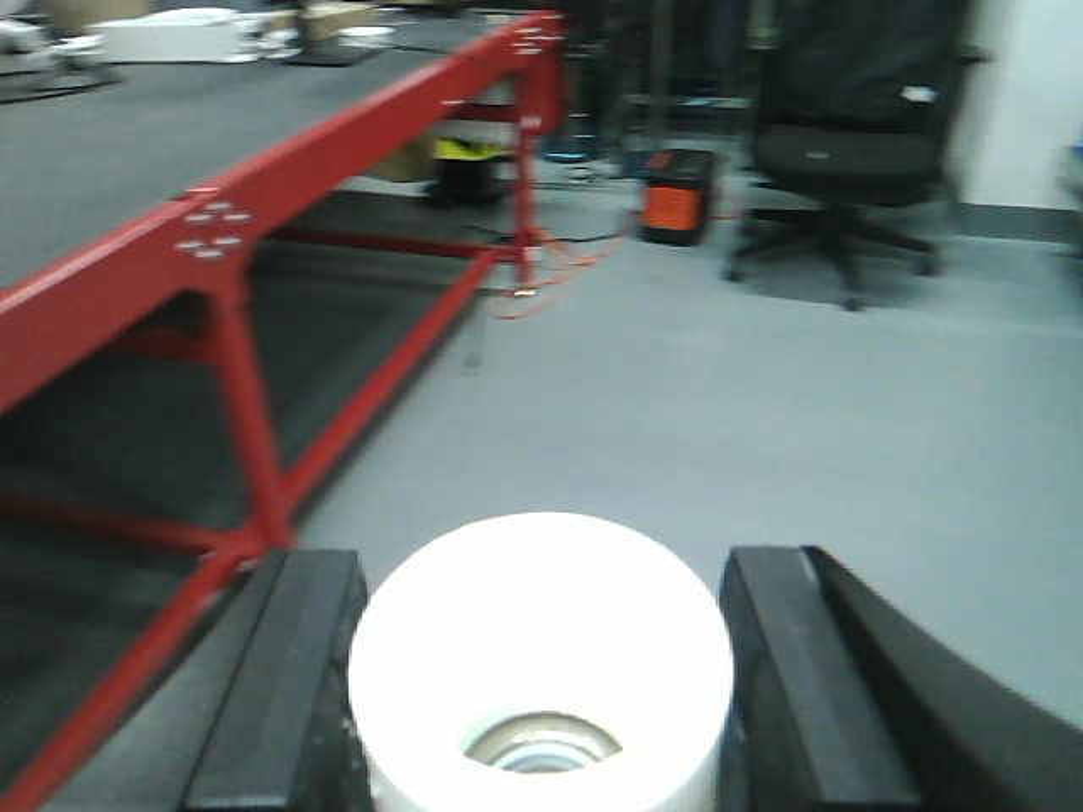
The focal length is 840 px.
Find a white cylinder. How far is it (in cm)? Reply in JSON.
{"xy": [532, 613], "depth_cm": 10.8}
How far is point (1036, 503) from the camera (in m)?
1.735
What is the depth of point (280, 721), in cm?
7.8
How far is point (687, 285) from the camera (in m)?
2.692
